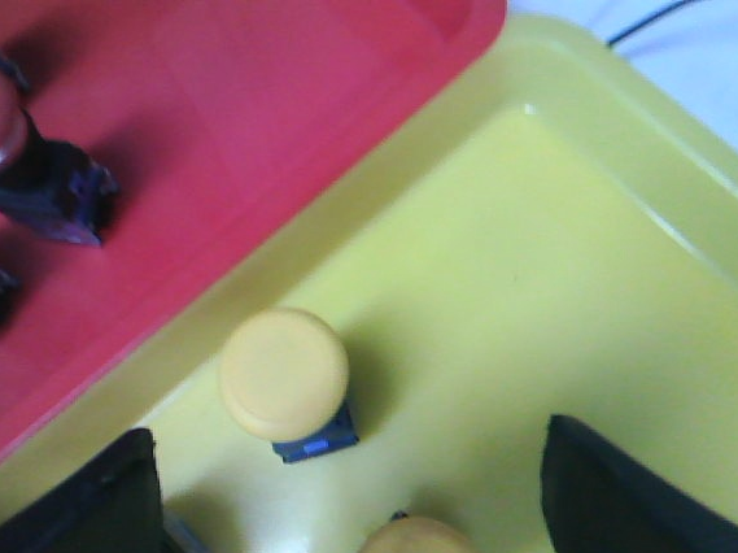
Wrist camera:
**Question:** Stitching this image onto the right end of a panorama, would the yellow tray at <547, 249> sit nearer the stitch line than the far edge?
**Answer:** no

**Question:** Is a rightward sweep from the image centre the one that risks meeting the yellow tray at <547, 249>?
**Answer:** yes

